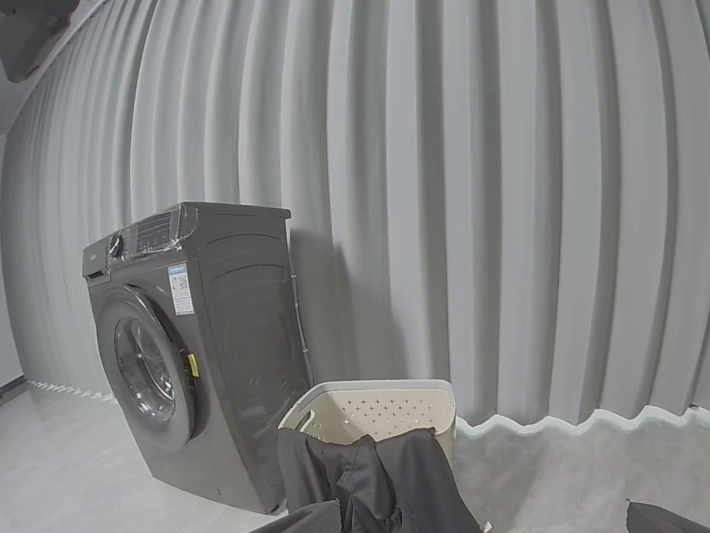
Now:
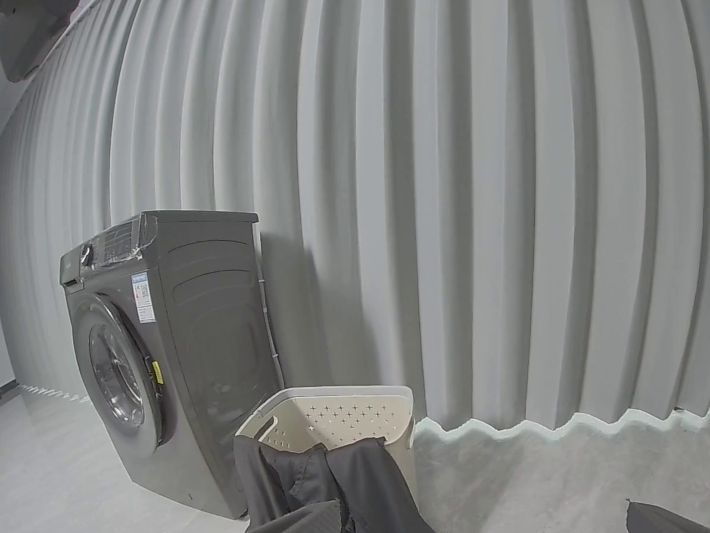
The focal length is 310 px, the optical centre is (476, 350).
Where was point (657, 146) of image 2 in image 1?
[677, 153]
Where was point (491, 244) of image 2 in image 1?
[520, 244]
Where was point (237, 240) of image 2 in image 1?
[271, 235]
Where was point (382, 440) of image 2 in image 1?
[432, 431]
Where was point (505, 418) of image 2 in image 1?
[530, 413]
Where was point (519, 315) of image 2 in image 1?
[545, 313]
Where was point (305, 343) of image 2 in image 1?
[332, 339]
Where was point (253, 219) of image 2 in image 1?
[286, 214]
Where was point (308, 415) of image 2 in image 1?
[344, 409]
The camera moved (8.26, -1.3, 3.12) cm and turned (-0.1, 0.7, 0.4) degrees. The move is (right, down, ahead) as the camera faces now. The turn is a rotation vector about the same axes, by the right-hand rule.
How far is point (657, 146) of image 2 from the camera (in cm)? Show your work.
Match in image 1: (677, 153)
Lens distortion: too large to triangulate
Estimated depth ~ 85.2 cm
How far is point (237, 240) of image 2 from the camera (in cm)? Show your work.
Match in image 1: (271, 235)
Lens distortion: too large to triangulate
Estimated depth ~ 72.4 cm
